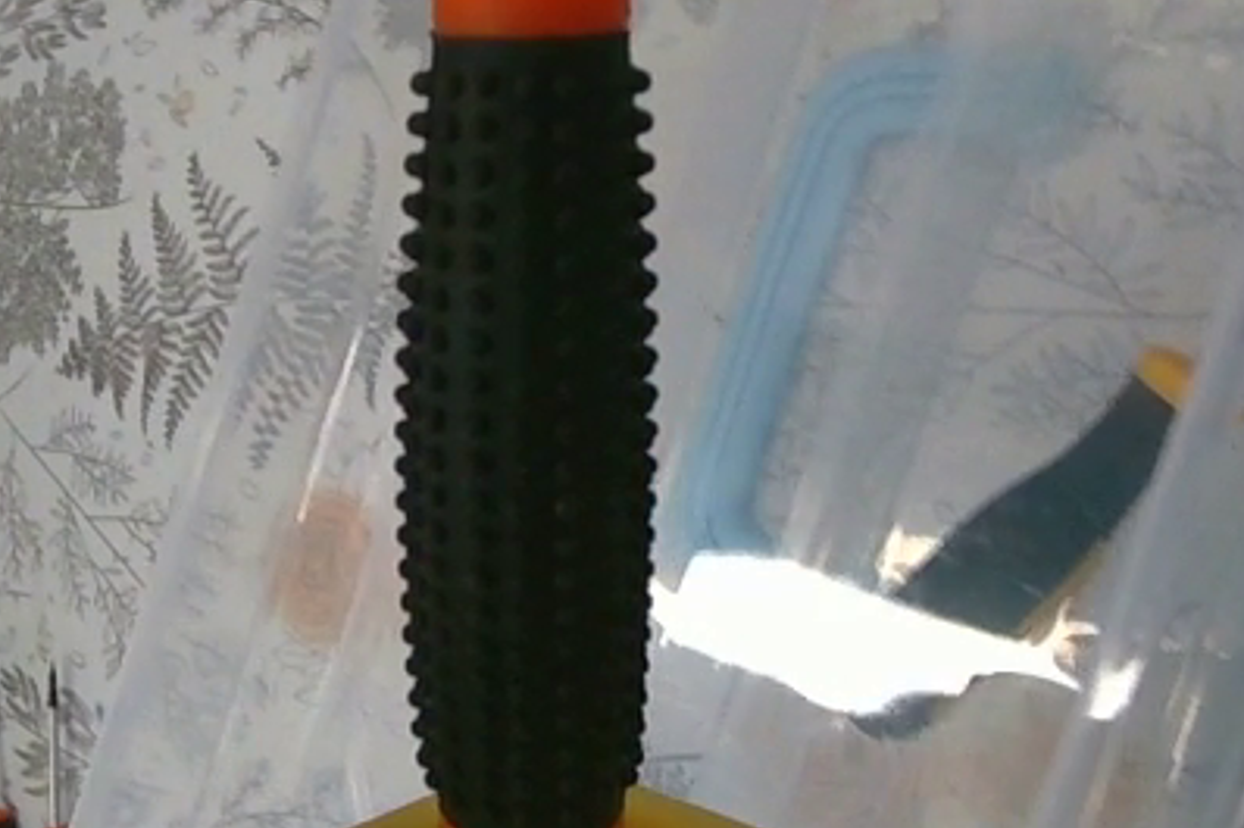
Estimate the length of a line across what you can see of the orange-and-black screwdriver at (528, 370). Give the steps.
True size ≈ 1.3 cm
Edges: (404, 370), (648, 370)
Apparent size = 648 - 404 = 244 px
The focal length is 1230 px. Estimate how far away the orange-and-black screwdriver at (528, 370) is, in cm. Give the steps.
Depth = focal length * true size / apparent size = 1230 * 1.3 / 244 = 6.6 cm
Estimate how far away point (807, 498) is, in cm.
25.8
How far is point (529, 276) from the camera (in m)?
0.061
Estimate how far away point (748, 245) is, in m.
0.274
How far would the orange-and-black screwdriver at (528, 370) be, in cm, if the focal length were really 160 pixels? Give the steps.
Depth = focal length * true size / apparent size = 160 * 1.3 / 244 = 0.9 cm
